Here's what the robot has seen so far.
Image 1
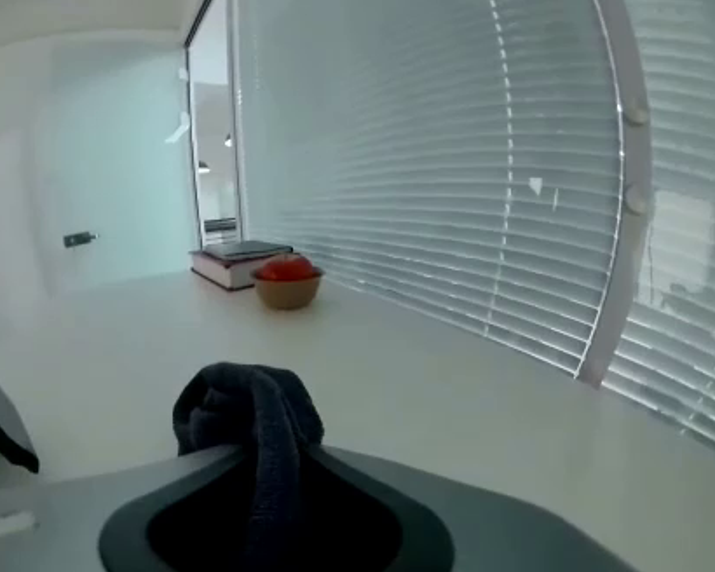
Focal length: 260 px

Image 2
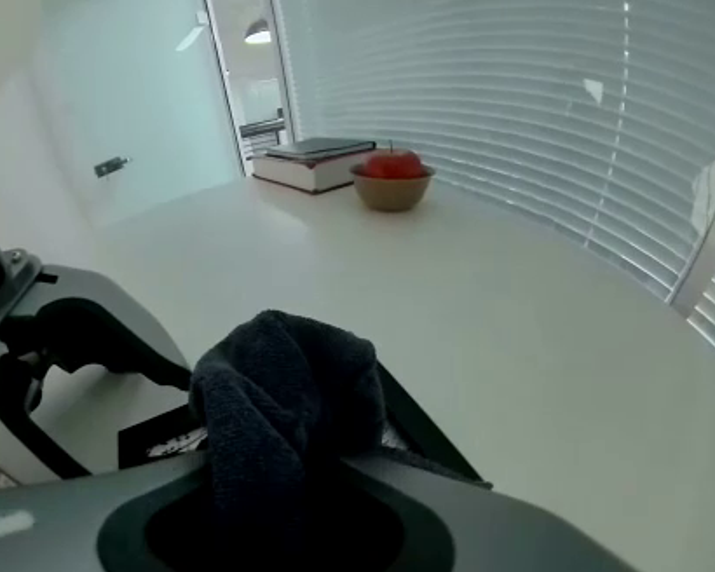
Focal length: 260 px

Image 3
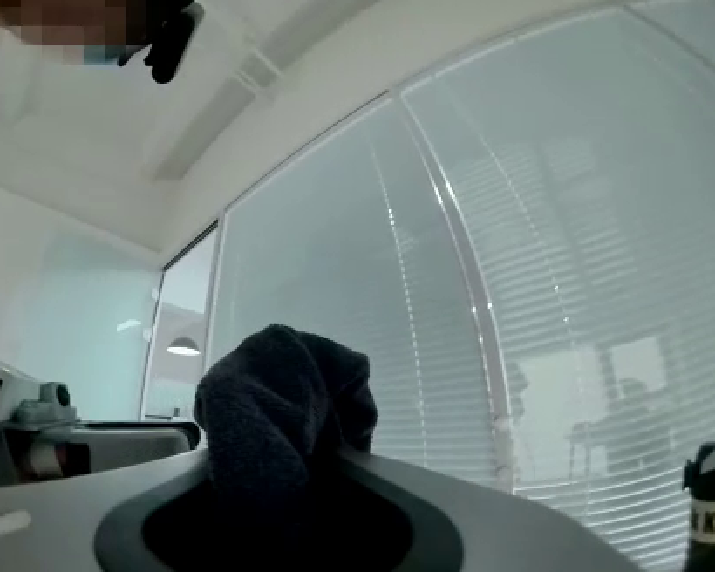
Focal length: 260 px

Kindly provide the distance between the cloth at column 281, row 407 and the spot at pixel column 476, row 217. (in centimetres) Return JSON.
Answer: {"answer_cm": 69.9}
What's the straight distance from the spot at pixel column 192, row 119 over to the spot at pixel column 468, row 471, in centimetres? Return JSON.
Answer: {"answer_cm": 268.6}
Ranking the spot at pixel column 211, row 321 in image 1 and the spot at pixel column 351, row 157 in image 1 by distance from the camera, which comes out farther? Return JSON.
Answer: {"answer": "spot at pixel column 351, row 157 in image 1"}
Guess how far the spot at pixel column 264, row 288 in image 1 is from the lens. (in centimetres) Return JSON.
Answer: {"answer_cm": 35.2}
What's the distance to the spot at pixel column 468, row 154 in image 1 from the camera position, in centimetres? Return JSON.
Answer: {"answer_cm": 38.3}
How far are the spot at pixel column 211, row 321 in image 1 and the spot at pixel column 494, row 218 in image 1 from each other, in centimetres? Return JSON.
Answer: {"answer_cm": 42.0}
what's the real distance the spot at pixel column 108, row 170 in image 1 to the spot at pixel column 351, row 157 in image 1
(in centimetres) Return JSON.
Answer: {"answer_cm": 166.6}
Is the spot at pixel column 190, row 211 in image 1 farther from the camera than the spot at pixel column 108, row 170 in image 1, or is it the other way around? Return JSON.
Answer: {"answer": "spot at pixel column 190, row 211 in image 1"}
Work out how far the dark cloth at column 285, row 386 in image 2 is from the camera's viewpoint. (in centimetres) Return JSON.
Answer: {"answer_cm": 8.8}
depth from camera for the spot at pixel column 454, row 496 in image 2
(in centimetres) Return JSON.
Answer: {"answer_cm": 6.4}
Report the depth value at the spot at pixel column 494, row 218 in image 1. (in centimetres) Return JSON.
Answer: {"answer_cm": 37.3}
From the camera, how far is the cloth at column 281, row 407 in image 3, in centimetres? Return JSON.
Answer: {"answer_cm": 8.4}
